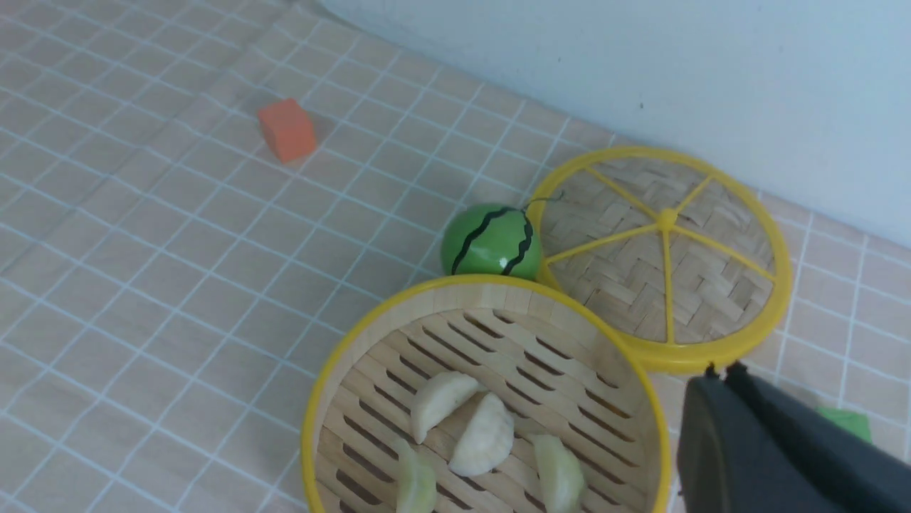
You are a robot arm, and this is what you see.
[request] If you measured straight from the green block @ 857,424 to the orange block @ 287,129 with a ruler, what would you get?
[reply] 50.4cm
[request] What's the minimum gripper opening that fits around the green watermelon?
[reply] 7.3cm
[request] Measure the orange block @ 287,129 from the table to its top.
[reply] 3.8cm
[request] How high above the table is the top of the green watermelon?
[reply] 7.7cm
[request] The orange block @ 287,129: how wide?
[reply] 4.6cm
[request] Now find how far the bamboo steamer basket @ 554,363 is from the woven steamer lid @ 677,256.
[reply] 14.2cm
